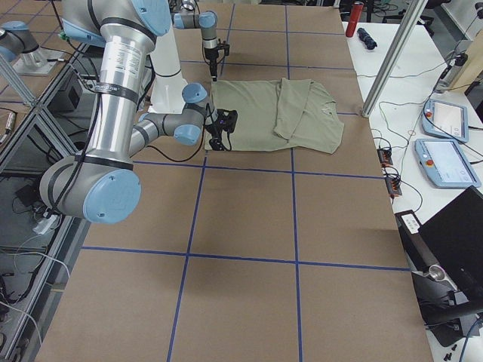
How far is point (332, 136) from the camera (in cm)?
136.2
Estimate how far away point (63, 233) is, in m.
1.863
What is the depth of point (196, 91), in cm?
88.4
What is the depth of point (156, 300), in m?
0.933
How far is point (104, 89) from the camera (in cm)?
57.3
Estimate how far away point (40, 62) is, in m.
1.709
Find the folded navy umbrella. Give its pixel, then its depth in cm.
(366, 38), 203.1 cm
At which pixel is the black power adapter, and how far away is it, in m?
(408, 222), 1.138 m
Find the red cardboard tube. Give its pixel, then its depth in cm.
(356, 12), 195.6 cm
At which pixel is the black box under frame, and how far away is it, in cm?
(64, 100), 238.6 cm
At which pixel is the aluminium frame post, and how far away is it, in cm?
(414, 12), 102.1 cm
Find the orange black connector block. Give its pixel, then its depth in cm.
(384, 154), 137.7 cm
